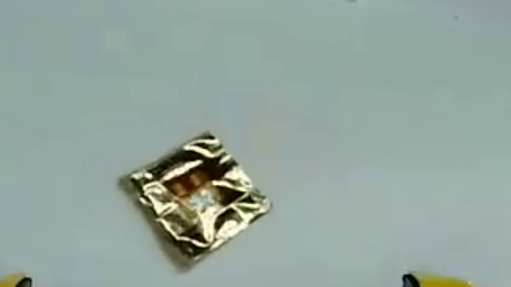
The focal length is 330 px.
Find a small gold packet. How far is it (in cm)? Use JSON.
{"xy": [195, 192], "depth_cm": 18.1}
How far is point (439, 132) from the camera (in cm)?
22.7
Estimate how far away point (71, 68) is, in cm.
23.2
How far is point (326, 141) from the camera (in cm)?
21.1
